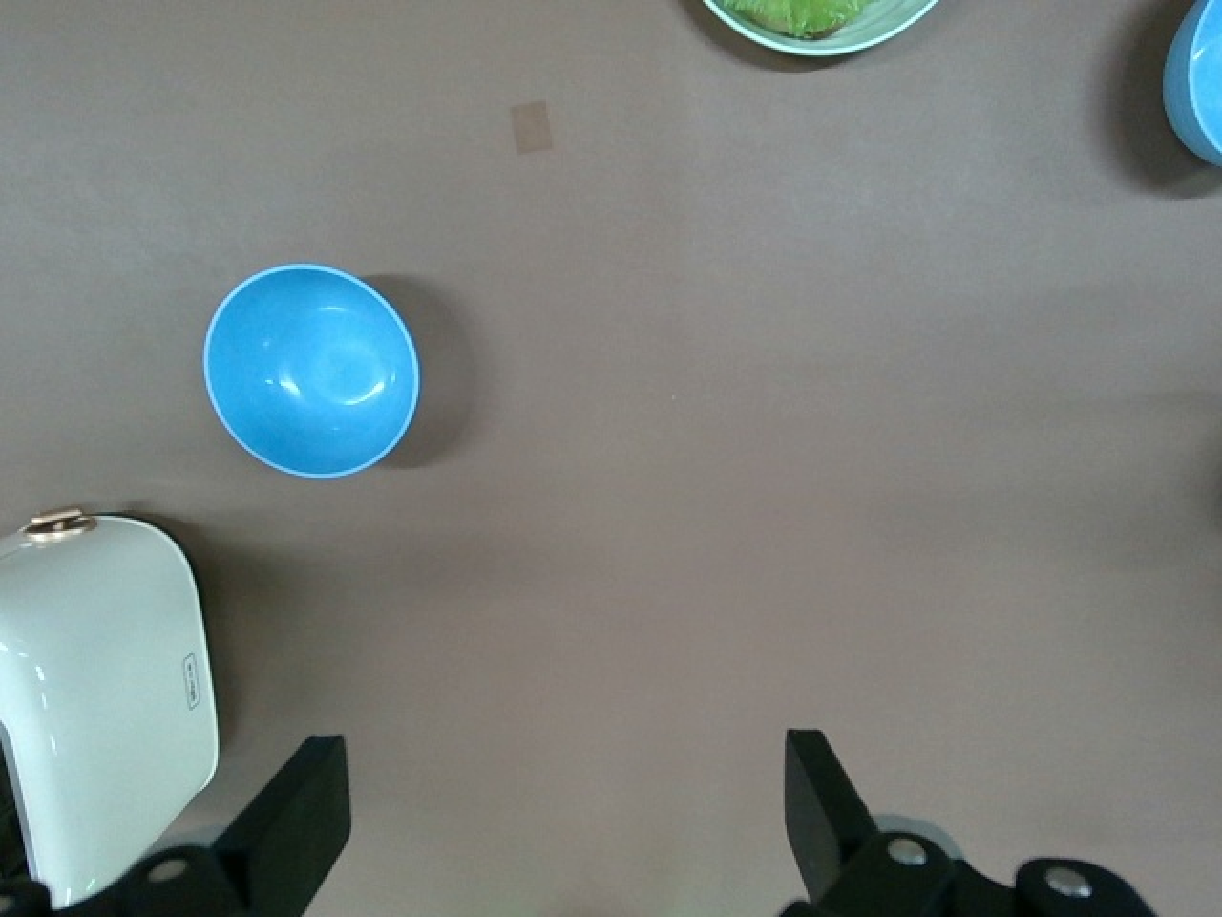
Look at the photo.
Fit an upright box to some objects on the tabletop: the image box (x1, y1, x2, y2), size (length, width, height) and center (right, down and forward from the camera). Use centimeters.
- blue bowl: [204, 264, 420, 478], [13.4, 12.4, 5.4], [-19.2, -5.8, 49.4] cm

